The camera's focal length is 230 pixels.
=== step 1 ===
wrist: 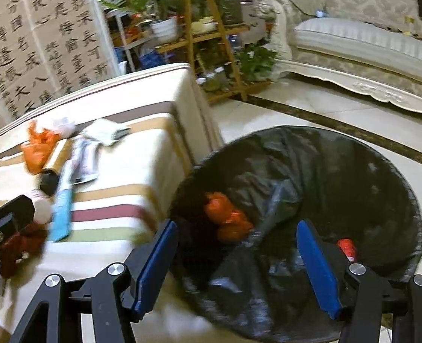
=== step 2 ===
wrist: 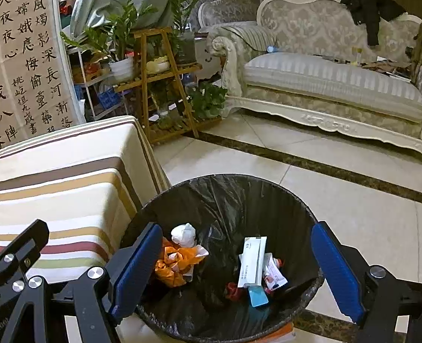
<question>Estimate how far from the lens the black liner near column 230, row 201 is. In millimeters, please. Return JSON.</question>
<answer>{"answer_mm": 378}</answer>
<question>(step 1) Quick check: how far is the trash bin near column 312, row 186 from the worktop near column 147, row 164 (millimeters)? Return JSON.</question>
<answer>{"answer_mm": 215}</answer>
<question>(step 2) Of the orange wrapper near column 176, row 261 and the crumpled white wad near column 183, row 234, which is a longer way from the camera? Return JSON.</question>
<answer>{"answer": "crumpled white wad"}</answer>
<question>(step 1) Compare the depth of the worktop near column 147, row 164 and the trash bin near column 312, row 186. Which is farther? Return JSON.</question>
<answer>{"answer": "trash bin"}</answer>
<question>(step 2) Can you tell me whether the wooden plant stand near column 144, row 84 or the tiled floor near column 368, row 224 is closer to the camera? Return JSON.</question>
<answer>{"answer": "tiled floor"}</answer>
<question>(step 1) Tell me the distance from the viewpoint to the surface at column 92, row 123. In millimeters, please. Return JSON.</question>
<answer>{"answer_mm": 293}</answer>
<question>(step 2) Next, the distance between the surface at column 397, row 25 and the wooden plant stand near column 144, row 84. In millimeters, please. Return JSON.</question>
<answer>{"answer_mm": 1959}</answer>
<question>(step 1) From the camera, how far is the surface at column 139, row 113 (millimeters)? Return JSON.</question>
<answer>{"answer_mm": 276}</answer>
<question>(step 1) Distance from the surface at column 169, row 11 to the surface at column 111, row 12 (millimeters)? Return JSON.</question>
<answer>{"answer_mm": 343}</answer>
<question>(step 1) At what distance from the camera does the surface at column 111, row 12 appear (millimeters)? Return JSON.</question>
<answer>{"answer_mm": 986}</answer>
